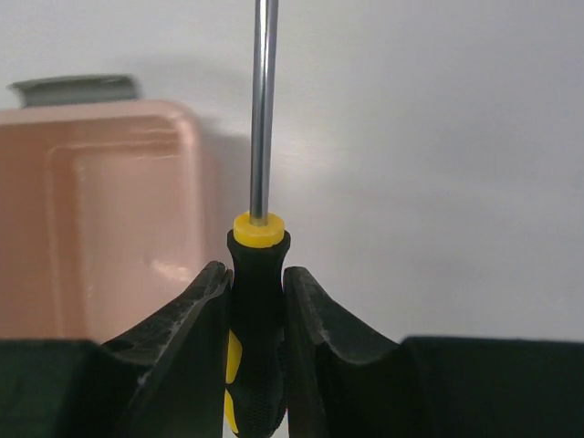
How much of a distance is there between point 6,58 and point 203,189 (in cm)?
32.9

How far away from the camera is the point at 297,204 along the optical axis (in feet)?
1.379

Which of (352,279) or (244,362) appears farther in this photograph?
(352,279)

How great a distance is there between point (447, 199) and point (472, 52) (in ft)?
0.473

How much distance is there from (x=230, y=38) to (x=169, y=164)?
5.79 inches

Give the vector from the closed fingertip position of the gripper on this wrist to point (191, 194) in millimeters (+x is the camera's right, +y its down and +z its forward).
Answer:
(-64, -36, 147)

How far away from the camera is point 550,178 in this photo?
15.76 inches

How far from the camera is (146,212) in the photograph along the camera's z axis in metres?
0.427

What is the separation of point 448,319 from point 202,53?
15.04 inches

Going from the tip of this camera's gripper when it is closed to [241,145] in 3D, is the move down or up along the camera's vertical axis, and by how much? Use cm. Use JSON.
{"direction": "up", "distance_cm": 9.6}

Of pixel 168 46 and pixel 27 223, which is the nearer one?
pixel 27 223

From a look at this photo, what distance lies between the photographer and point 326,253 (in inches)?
16.69

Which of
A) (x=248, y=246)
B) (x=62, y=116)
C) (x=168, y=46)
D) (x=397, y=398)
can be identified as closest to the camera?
(x=397, y=398)

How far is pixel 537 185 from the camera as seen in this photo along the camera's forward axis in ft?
1.319

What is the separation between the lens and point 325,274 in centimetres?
42.7

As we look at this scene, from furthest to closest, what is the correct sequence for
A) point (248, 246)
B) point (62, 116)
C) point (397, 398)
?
1. point (62, 116)
2. point (248, 246)
3. point (397, 398)

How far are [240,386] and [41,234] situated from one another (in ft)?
1.171

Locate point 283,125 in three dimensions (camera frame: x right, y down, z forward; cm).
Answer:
(-1.0, -9.8, 41.1)

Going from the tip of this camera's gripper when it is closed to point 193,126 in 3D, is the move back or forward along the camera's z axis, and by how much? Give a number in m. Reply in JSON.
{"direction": "forward", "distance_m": 0.141}

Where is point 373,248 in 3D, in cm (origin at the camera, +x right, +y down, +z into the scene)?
(8.5, 3.1, 42.0)

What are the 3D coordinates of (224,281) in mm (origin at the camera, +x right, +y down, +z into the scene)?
(-20, 18, 114)

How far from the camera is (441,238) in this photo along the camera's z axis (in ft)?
1.359

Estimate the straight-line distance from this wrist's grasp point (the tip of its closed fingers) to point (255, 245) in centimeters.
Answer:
2.3

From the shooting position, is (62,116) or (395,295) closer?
(62,116)

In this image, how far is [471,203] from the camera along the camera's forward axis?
1.339ft

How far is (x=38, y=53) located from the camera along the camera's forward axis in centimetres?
42.1

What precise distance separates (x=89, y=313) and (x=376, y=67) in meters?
0.418
